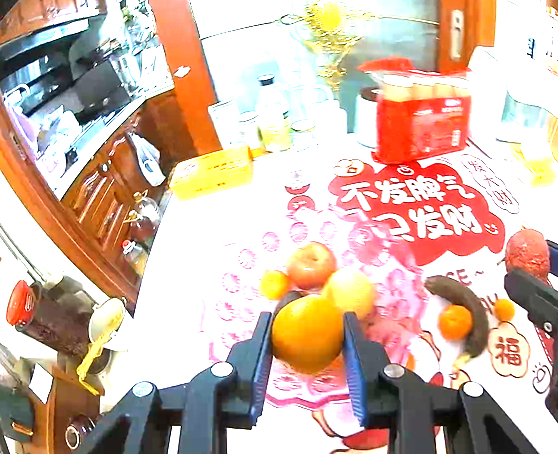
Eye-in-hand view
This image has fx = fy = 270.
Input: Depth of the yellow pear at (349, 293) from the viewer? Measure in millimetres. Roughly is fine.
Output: 279mm
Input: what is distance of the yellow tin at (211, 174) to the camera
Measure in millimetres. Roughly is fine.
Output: 551mm
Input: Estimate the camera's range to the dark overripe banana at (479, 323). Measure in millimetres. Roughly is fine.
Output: 252mm
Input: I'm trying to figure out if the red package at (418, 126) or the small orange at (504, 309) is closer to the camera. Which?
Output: the small orange
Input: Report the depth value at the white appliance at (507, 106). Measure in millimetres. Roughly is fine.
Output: 398mm
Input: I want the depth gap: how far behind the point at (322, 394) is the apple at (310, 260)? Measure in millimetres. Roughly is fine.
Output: 116mm
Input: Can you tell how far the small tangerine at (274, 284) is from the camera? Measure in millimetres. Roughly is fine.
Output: 340mm
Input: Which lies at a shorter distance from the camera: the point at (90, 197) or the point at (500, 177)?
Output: the point at (500, 177)
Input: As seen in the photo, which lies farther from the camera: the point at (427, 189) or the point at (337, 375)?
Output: the point at (427, 189)
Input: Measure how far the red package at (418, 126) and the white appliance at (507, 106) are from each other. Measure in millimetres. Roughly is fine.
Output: 254mm
